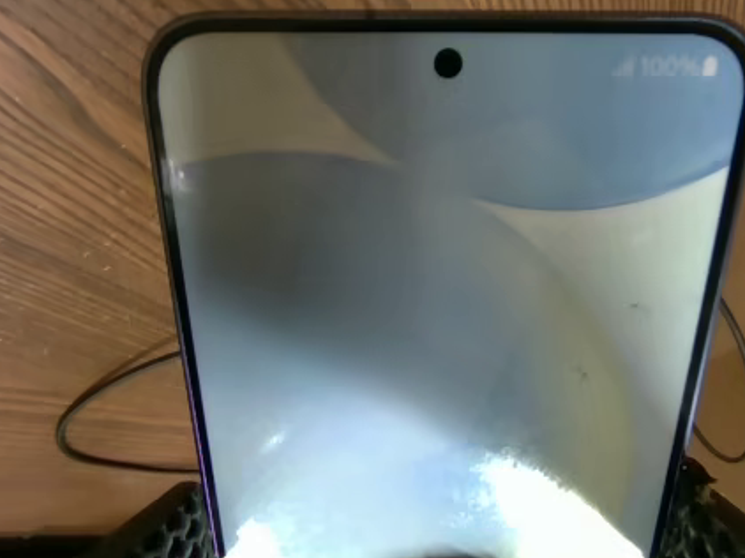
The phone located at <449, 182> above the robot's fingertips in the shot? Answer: yes
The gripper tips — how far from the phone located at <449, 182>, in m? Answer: roughly 0.056 m
